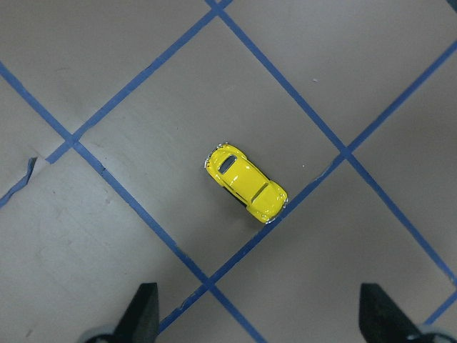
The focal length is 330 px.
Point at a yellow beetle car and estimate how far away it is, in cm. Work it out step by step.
Position in the image: (264, 198)
Endpoints: (212, 152), (279, 212)
Size in the image = sqrt((279 - 212)^2 + (212 - 152)^2) = 90 px
True size ≈ 10.8 cm
Depth = focal length * true size / size in the image = 330 * 10.8 / 90 = 39.6 cm
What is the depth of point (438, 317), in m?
0.444
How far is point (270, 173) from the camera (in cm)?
42.1
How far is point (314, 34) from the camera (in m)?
0.421
